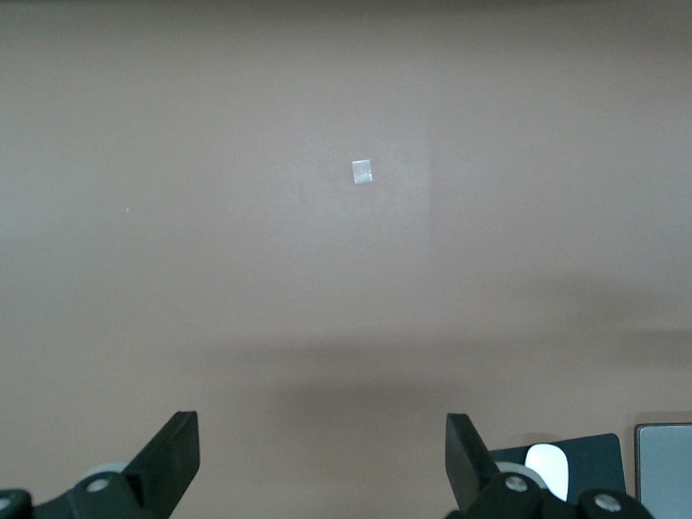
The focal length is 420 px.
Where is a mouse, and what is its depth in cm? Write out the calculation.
Position in the image: (547, 470)
Edges: (531, 446), (568, 483)
Apparent span = √((568 - 531)² + (483 - 446)²) = 52 px
True span ≈ 7.2 cm
Distance from the camera = focal length · true span / apparent span = 420 · 7.2 / 52 = 58.2 cm
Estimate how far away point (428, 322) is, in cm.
57.4
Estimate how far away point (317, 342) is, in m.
0.577
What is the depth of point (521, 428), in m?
0.577
